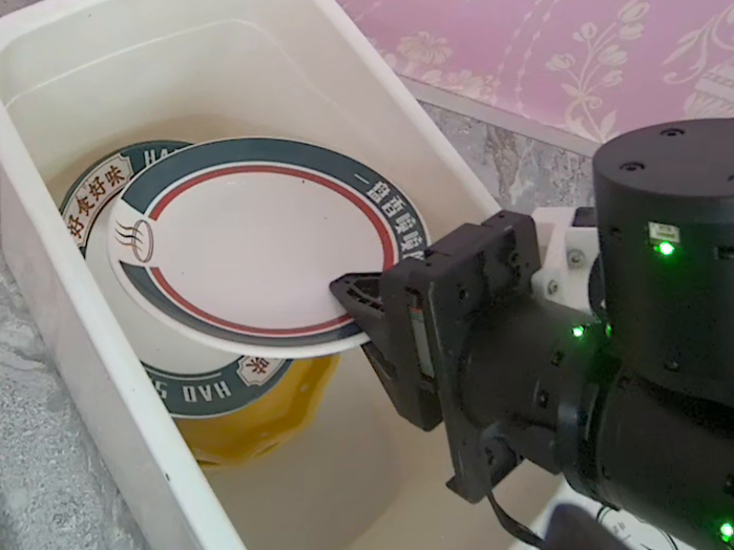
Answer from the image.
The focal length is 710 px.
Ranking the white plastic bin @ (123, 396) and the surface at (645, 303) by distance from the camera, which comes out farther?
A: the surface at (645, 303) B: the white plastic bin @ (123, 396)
B
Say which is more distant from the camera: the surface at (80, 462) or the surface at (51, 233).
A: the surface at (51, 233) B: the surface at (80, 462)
B
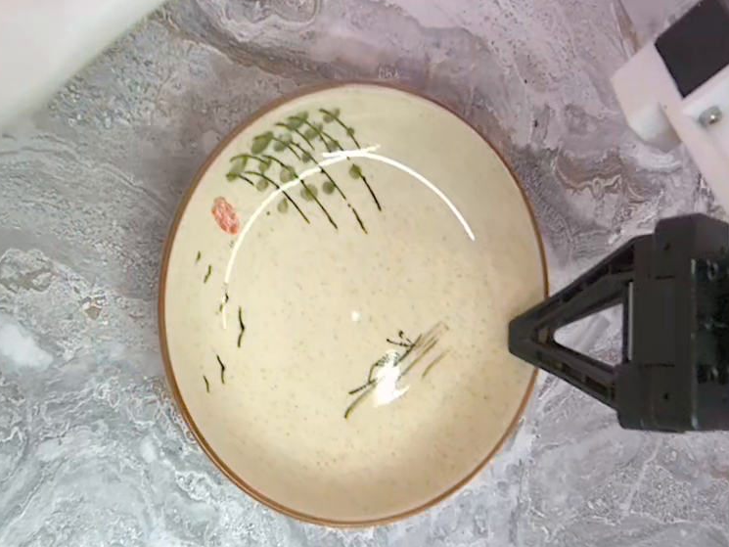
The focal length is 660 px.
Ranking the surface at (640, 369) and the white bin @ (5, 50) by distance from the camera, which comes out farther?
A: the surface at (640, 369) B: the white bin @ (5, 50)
A
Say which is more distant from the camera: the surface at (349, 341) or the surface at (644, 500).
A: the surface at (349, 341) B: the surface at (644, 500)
B
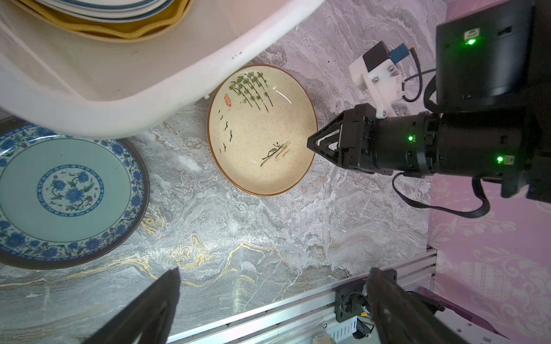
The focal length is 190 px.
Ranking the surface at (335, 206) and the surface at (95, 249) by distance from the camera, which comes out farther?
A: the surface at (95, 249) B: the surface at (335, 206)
B
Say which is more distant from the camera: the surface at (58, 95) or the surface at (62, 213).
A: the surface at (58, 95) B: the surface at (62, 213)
B
